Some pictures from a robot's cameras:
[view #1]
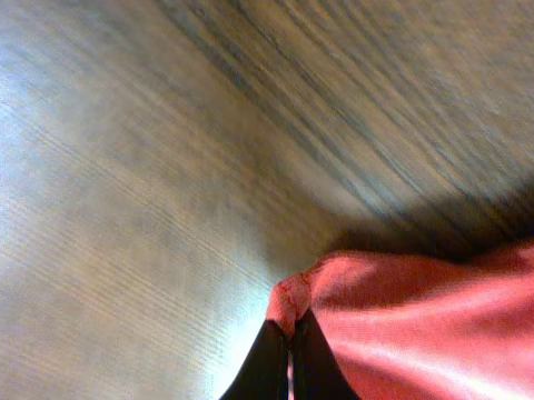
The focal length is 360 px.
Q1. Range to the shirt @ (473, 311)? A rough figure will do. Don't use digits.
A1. ten centimetres

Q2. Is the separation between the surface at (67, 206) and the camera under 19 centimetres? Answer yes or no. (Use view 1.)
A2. yes

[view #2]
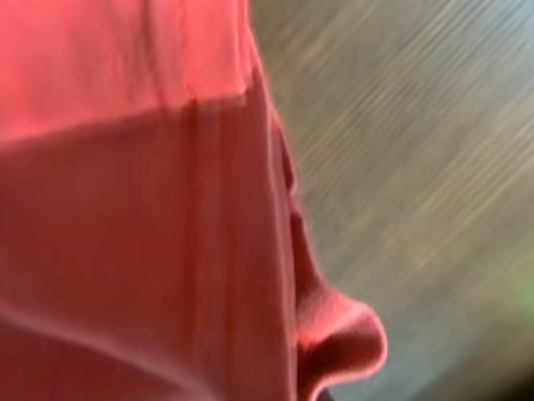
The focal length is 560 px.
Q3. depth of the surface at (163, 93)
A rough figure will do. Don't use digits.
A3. twelve centimetres

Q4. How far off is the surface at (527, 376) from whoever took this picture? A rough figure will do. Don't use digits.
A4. seventeen centimetres

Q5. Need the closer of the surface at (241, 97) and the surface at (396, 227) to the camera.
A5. the surface at (241, 97)

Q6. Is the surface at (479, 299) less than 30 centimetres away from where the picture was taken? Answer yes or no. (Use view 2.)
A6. yes

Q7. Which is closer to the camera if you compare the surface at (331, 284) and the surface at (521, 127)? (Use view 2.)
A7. the surface at (521, 127)

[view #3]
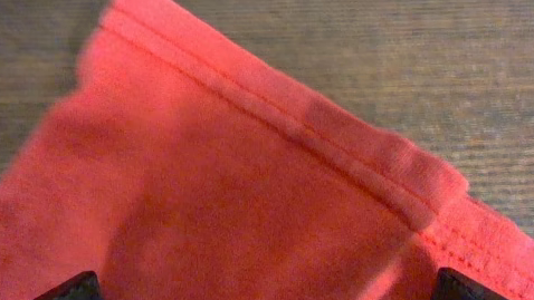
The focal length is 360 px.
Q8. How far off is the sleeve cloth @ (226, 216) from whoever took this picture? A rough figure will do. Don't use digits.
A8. eleven centimetres

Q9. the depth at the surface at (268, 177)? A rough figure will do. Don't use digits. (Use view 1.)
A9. nine centimetres

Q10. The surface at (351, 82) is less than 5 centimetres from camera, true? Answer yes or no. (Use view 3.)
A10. no

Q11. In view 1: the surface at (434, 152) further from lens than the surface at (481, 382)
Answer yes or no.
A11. no

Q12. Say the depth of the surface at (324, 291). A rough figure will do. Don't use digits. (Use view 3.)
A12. ten centimetres

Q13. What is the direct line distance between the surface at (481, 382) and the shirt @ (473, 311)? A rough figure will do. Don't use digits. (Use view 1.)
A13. three centimetres

